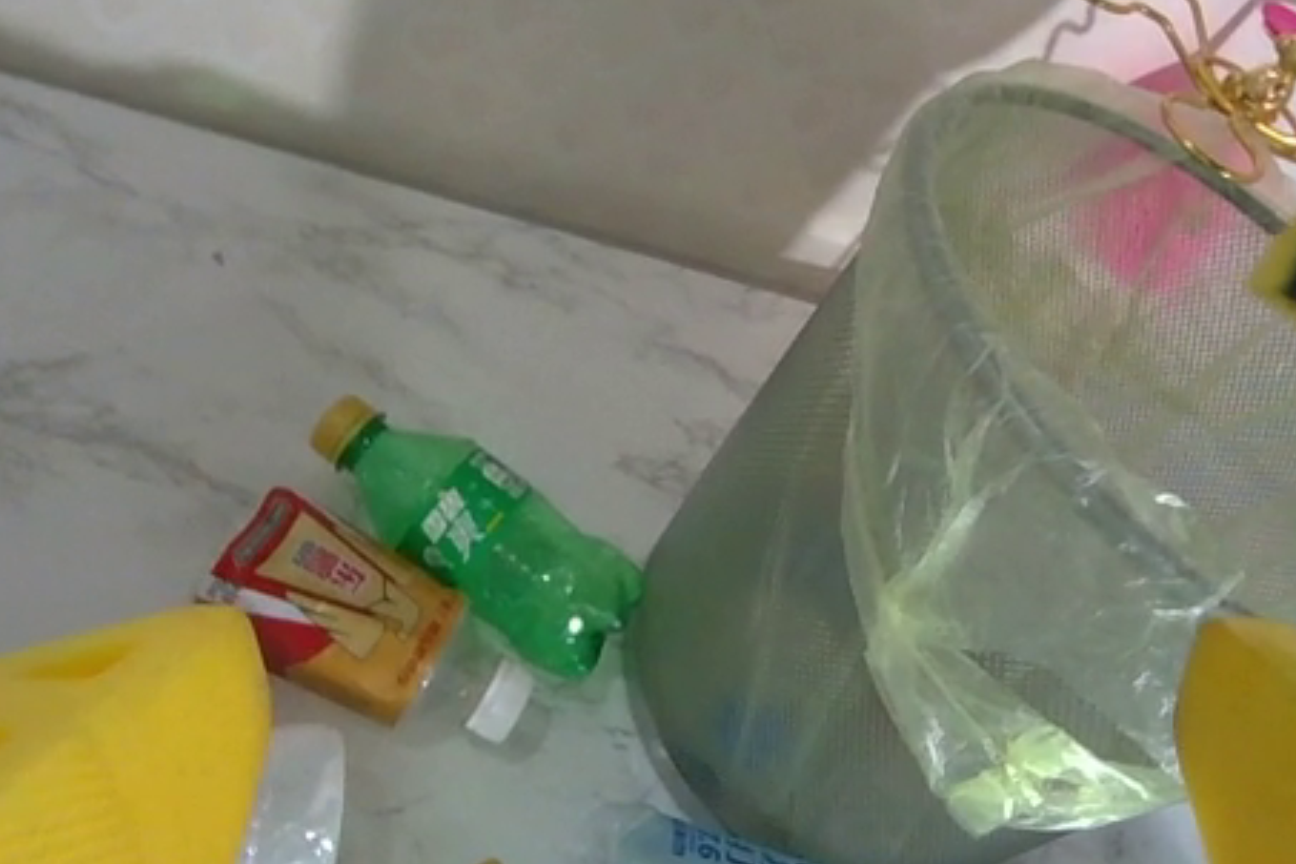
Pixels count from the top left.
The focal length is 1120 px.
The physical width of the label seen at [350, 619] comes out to 5.8 centimetres.
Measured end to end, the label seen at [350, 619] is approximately 8.9 centimetres.
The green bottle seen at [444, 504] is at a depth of 47.1 centimetres.
